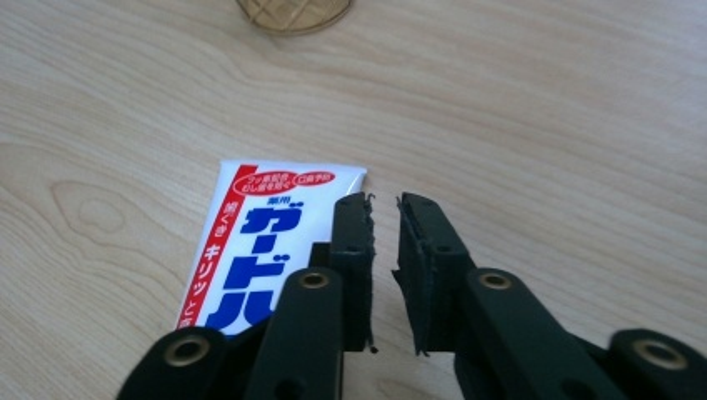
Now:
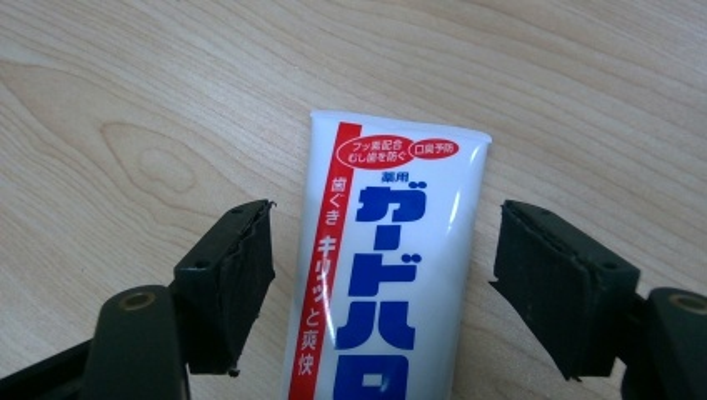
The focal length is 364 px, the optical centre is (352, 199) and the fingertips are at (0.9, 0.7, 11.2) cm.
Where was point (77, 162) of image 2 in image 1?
[25, 214]
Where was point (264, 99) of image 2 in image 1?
[189, 156]
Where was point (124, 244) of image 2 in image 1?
[52, 279]
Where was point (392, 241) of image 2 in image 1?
[268, 246]
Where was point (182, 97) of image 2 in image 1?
[123, 159]
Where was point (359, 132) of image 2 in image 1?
[254, 170]
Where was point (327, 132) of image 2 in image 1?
[230, 172]
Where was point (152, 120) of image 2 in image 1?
[95, 178]
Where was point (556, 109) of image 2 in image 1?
[423, 147]
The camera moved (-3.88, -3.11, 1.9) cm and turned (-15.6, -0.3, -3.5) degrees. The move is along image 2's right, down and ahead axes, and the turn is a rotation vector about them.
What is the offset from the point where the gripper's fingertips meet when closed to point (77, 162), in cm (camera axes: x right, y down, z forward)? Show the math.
In image 1: (25, 214)
Lens distortion: small
Corrected for the turn = (25, 214) rotated by (15.6, 0.3, 3.5) degrees = (20, 93)
Disparity in y = 93 - 162 = -69 px
Pixels from centre = 93 - 199 = -106 px
Depth = (focal length * move down - pixels from centre * move ahead) / disparity = (364 * (-3.11) - (-106) * 1.9) / (-69) = (-1132.04 - (-201.4)) / (-69) = -930.64 / (-69) = 13.5 cm
Right of the camera = (x - centre x) * depth / focal length = (77 - 352) * 13.5 / 364 = -10.2 cm
Down from the camera = (y - centre y) * depth / focal length = (162 - 199) * 13.5 / 364 = -1.4 cm
From the fingertips = (right, down, depth) - fingertips = (-10.2, -1.4, 13.5) - (0.9, 0.7, 11.2) = (-11.1, -2.1, 2.3) cm
Between the fingers? no
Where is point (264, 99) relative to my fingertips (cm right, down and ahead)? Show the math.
In image 1: (189, 156)
Lens distortion: small
Corrected for the turn = (189, 156) rotated by (15.6, 0.3, 3.5) degrees = (185, 39)
Disparity in x = 185 - 264 = -79 px
Pixels from centre = 185 - 352 = -167 px
Depth = (focal length * move right - pixels from centre * move ahead) / disparity = (364 * (-3.88) - (-167) * 1.9) / (-79) = (-1412.32 - (-317.3)) / (-79) = -1095.02 / (-79) = 13.9 cm
Right of the camera = (x - centre x) * depth / focal length = (264 - 352) * 13.9 / 364 = -3.4 cm
Down from the camera = (y - centre y) * depth / focal length = (99 - 199) * 13.9 / 364 = -3.8 cm
From the fingertips = (right, down, depth) - fingertips = (-3.4, -3.8, 13.9) - (0.9, 0.7, 11.2) = (-4.3, -4.5, 2.7) cm
Between the fingers? no
